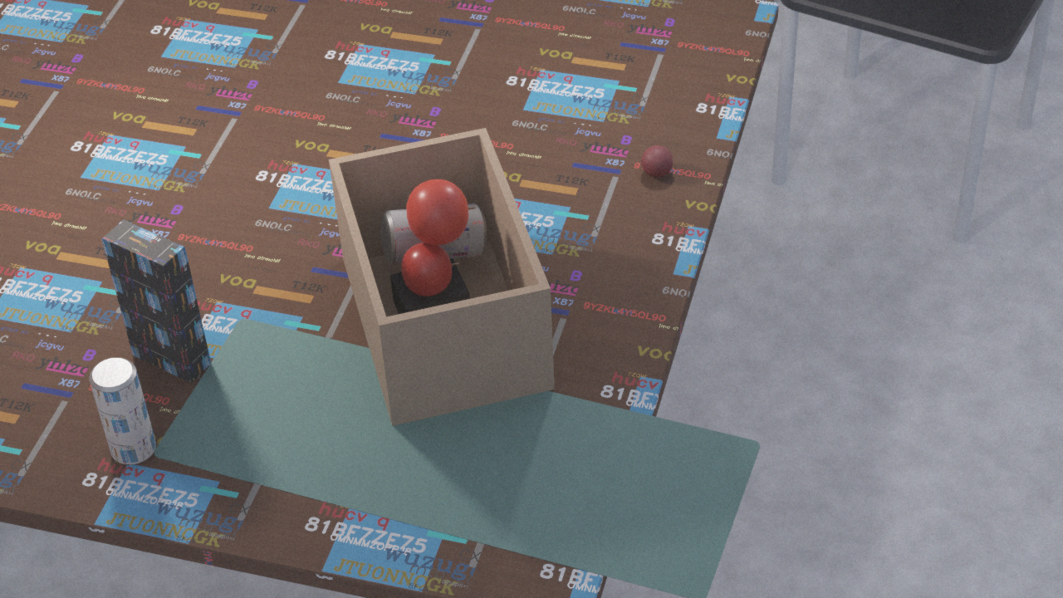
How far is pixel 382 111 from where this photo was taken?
2.668 m

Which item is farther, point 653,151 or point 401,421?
point 653,151

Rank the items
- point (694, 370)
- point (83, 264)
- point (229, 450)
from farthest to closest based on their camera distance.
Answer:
point (694, 370)
point (83, 264)
point (229, 450)

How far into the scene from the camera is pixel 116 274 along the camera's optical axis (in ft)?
7.346

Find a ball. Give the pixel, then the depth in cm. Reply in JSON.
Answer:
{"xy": [657, 161], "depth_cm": 251.6}

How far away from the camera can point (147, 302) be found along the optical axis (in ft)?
7.352

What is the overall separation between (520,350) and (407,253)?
0.199m

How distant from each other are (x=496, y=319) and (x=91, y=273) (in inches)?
23.72

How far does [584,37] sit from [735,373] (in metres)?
0.889

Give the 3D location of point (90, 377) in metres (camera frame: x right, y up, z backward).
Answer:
(-0.497, -0.089, -2.138)

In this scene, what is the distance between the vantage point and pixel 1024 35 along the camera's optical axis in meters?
4.112

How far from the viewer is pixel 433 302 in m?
2.321

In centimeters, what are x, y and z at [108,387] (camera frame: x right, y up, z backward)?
(-47.4, -9.9, -212.4)

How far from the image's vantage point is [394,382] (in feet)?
7.204

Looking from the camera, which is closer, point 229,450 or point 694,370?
point 229,450

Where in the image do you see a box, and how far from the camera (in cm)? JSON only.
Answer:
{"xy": [157, 300], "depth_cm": 222.4}

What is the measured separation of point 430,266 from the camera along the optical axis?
2283 mm

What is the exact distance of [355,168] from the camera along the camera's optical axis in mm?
2341

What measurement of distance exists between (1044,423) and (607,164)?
1.166 m
